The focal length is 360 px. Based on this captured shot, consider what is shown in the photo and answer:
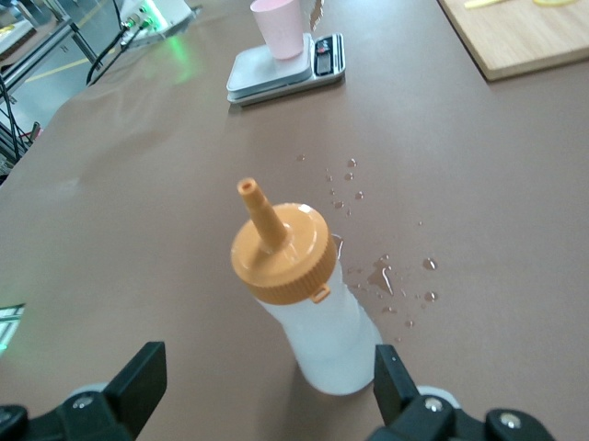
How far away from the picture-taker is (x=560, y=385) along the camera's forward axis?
0.24 meters

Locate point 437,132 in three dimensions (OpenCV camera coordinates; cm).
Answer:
(17.0, -10.8, 42.8)

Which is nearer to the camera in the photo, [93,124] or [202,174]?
[202,174]

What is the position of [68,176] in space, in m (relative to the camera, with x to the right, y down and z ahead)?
(-0.414, -0.082, 0.641)

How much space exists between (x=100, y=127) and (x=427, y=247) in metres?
0.70

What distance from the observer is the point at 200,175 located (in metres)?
0.52

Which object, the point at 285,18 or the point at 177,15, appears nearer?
the point at 285,18

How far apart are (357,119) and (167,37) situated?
0.78 metres

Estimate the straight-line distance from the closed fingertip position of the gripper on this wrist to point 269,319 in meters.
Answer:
0.18

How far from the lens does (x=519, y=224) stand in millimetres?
320

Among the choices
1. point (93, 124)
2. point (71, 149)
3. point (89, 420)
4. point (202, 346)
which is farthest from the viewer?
point (93, 124)

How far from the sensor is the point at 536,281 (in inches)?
11.22

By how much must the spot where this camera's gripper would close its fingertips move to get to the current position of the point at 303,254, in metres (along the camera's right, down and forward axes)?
(0.014, -0.044, 0.004)

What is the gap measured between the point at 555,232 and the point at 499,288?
7.5cm

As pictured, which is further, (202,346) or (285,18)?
(285,18)

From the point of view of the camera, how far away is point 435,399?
0.345ft

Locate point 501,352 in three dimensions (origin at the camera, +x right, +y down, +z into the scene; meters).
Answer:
(0.151, 0.096, 0.261)

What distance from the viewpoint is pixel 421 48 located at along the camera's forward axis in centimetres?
56.1

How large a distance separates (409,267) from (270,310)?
0.593 ft

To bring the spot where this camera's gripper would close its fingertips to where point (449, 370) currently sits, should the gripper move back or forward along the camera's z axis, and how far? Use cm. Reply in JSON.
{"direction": "forward", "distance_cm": 9.9}

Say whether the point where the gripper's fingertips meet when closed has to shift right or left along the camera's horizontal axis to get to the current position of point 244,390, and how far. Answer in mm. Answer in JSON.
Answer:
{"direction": "left", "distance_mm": 34}

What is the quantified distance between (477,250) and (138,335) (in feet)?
1.13

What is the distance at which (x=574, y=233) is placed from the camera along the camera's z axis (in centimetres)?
30.0

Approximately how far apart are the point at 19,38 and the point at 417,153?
2010 mm

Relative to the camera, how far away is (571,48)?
0.43 metres

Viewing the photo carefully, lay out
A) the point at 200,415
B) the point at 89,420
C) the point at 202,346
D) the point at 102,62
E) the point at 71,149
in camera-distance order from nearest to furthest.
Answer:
the point at 89,420, the point at 200,415, the point at 202,346, the point at 71,149, the point at 102,62

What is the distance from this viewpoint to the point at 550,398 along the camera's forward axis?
0.23 metres
